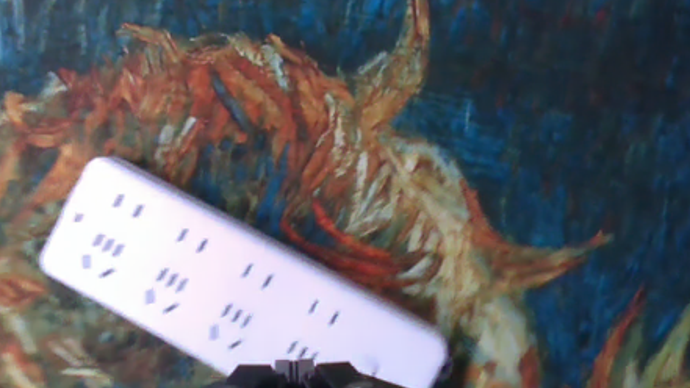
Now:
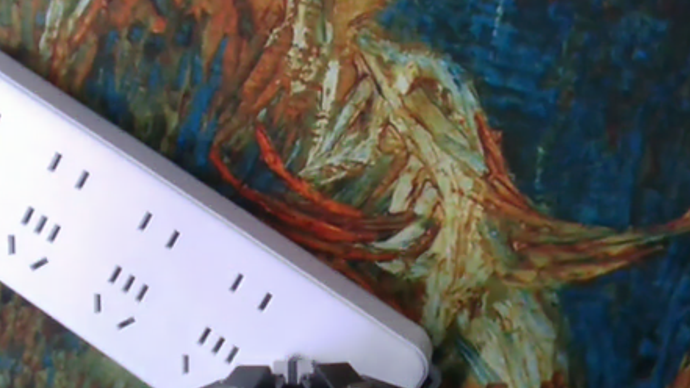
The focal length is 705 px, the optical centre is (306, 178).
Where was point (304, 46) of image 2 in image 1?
[342, 144]
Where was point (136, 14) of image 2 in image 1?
[225, 131]
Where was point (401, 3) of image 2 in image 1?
[405, 113]
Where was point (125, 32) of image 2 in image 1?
[218, 143]
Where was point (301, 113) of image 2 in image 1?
[343, 189]
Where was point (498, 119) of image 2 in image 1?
[474, 183]
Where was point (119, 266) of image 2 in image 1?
[230, 304]
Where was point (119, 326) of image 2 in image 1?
[230, 347]
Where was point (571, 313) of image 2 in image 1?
[535, 307]
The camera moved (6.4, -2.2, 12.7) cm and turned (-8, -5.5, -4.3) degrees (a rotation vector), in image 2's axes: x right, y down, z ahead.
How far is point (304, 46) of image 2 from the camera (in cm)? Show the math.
Match in image 1: (342, 144)
Lens distortion: small
With the camera's turn undone = (342, 144) rotated by (8, 5.5, 4.3) degrees = (418, 49)
Disparity in x = 418 - 304 = 114 px
Pixels from centre = 418 - 306 = 112 px
Depth = (focal length * move right - pixels from centre * move ahead) / disparity = (705 * 6.4 - 112 * 12.7) / 114 = (4512 - 1422.4) / 114 = 3089.6 / 114 = 27.1 cm
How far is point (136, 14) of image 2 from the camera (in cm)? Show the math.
Match in image 1: (225, 131)
Lens distortion: small
With the camera's turn undone = (225, 131) rotated by (8, 5.5, 4.3) degrees = (300, 28)
Disparity in x = 300 - 136 = 164 px
Pixels from centre = 300 - 306 = -6 px
Depth = (focal length * move right - pixels from centre * move ahead) / disparity = (705 * 6.4 - (-6) * 12.7) / 164 = (4512 - (-76.2)) / 164 = 4588.2 / 164 = 28.0 cm
